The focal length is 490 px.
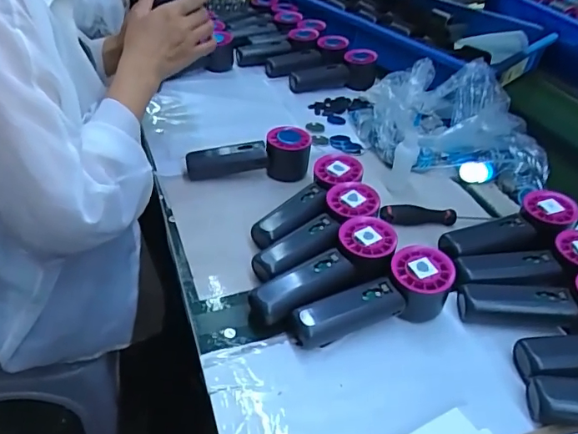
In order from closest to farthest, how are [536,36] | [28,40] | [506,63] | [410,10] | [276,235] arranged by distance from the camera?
[28,40] < [276,235] < [506,63] < [536,36] < [410,10]

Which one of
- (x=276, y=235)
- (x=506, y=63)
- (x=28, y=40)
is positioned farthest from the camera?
(x=506, y=63)

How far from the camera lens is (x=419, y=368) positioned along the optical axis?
0.439 m

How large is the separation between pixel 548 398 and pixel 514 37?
0.878 m

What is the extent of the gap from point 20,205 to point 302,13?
28.30 inches

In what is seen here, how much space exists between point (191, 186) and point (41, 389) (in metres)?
0.405

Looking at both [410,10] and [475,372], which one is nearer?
[475,372]

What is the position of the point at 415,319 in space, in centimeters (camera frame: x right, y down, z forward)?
(12.2, 9.9, 47.7)

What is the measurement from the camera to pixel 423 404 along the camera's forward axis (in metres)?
0.409

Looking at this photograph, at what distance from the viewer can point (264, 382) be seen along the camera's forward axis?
0.406m

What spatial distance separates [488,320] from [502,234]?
11.1 centimetres

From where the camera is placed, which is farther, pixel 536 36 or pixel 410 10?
pixel 410 10

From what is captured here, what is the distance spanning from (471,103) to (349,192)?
1.063 feet

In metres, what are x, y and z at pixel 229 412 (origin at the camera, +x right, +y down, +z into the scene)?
(-0.047, 0.154, 0.385)

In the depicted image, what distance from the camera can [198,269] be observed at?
49.4cm

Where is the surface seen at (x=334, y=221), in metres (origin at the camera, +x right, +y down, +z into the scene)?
(0.048, 0.005, 0.515)

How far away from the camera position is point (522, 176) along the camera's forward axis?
2.187 ft

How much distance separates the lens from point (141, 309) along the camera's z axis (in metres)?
0.748

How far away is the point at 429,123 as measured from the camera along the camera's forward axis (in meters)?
0.772

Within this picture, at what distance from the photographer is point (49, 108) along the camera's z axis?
1.448 ft

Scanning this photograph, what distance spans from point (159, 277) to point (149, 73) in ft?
0.981

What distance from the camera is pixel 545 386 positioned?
0.397m

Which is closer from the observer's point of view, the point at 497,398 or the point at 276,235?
the point at 497,398
